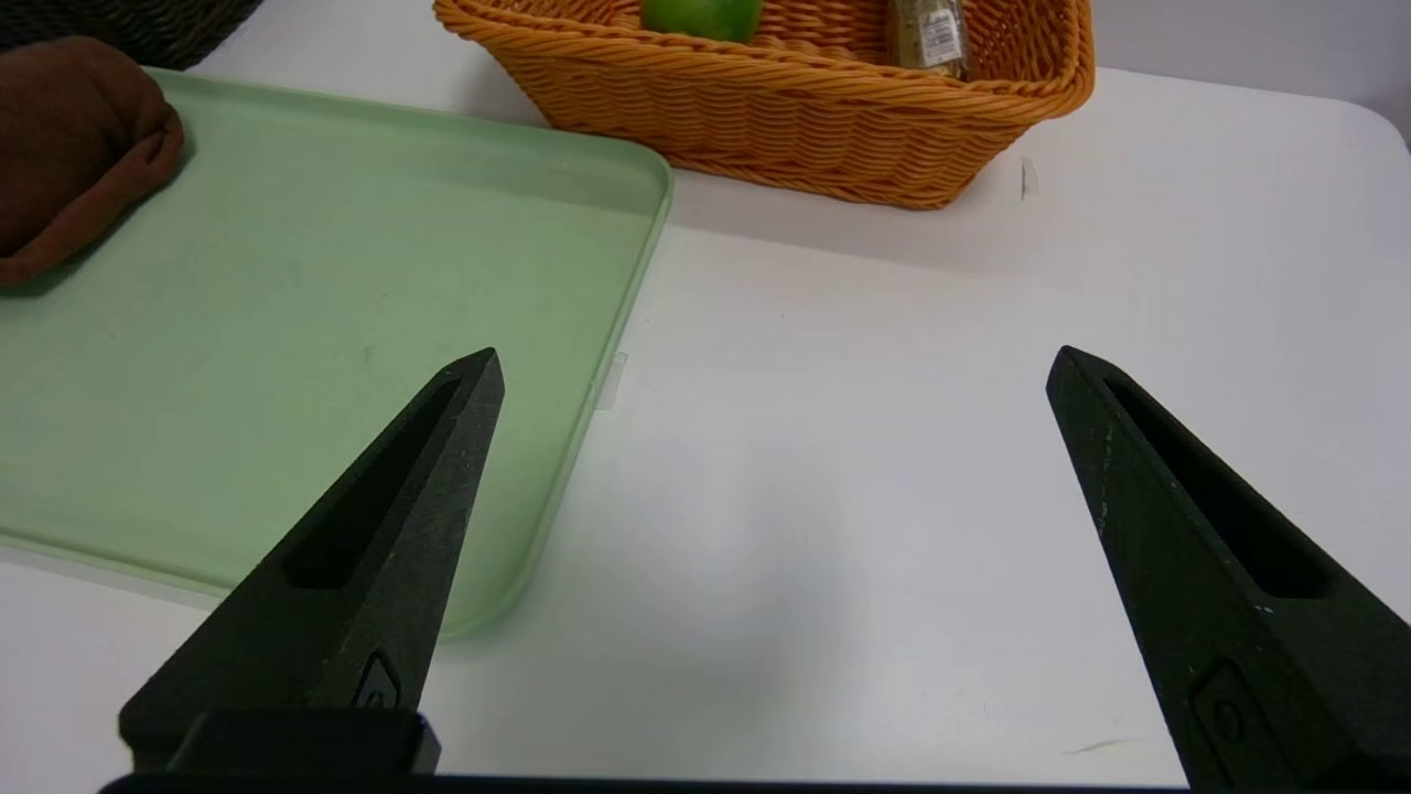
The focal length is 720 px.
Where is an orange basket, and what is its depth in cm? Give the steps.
Position in the image: (795, 133)
Edges: (535, 105), (1083, 105)
Span in the image = 1083 - 535 = 548 px
Real span ~ 25.8 cm
Distance = focal length * real span / span in the image = 720 * 25.8 / 548 = 33.9 cm
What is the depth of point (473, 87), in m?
0.435
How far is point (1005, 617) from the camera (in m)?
0.254
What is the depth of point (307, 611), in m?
0.072
